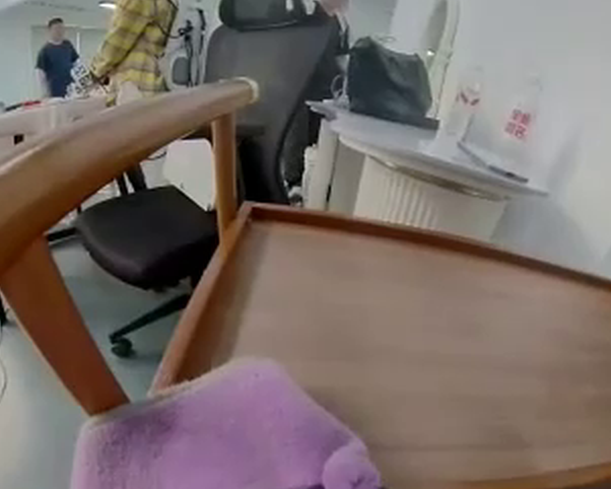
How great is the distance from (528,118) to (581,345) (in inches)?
23.00

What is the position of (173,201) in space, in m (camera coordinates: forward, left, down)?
(0.942, 0.399, -0.141)

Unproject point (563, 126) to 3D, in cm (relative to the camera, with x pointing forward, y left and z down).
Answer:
(64.1, -62.7, -34.6)

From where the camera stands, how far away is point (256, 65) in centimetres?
88.1

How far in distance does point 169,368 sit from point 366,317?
0.141m

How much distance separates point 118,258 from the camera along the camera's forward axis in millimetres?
684

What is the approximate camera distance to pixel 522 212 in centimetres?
75.8

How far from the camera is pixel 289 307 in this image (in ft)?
0.735

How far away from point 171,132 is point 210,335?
0.397 feet

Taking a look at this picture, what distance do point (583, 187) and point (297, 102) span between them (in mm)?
710

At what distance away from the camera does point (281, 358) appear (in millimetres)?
182

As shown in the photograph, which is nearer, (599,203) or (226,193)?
(226,193)

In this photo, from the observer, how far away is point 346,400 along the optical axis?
15.6 cm

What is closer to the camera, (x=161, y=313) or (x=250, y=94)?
(x=250, y=94)

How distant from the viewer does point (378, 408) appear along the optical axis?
0.152 metres

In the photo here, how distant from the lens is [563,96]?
0.651 m
